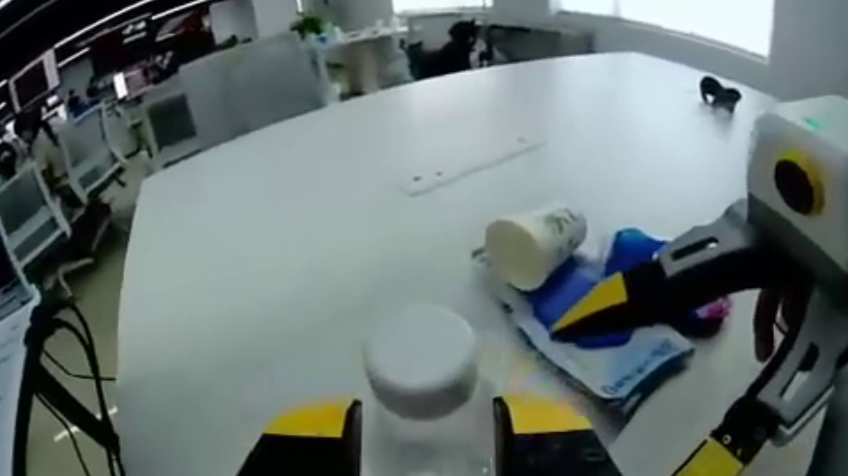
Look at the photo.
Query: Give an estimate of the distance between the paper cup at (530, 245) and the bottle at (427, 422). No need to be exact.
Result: Looks like 233 millimeters.
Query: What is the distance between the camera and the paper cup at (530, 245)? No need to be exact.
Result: Looks like 306 millimeters.
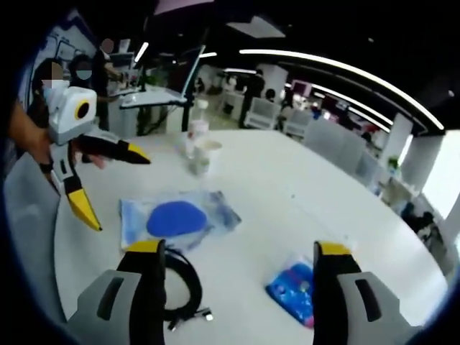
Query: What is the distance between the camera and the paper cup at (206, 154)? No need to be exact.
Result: Looks like 356 millimeters.
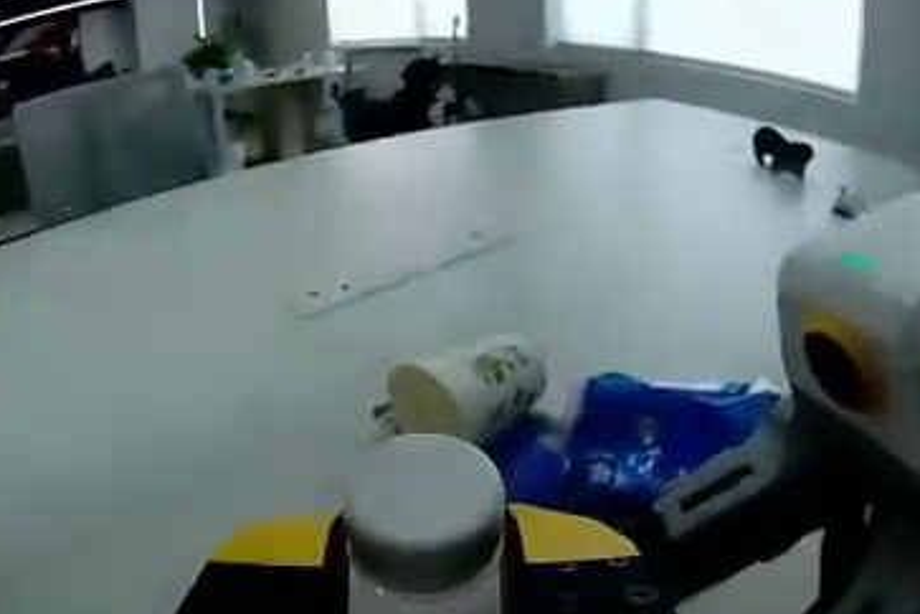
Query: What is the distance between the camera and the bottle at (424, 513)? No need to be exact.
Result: Looks like 101 millimeters.
